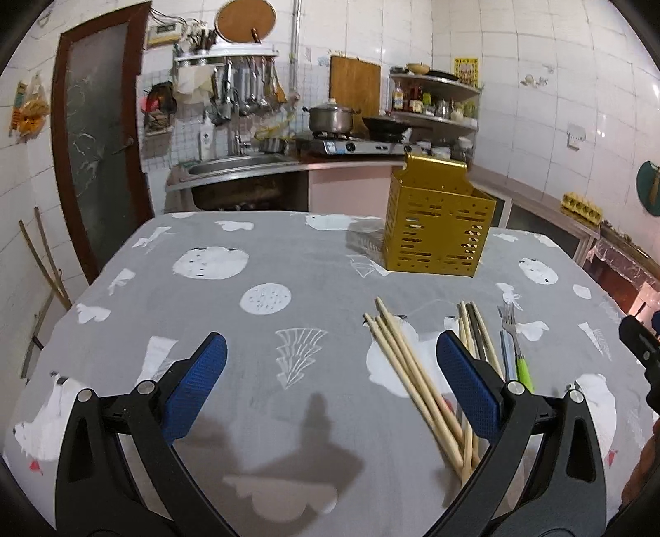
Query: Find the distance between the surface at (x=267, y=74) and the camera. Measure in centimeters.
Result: About 115.7 centimeters.
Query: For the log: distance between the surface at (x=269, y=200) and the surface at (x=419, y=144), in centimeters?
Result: About 141.3 centimeters.
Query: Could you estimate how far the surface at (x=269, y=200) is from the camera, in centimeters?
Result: About 113.5 centimeters.
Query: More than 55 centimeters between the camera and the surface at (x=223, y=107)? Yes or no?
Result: Yes.
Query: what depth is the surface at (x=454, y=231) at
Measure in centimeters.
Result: About 33.4 centimeters.
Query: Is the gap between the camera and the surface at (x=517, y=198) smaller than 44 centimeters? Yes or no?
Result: No.
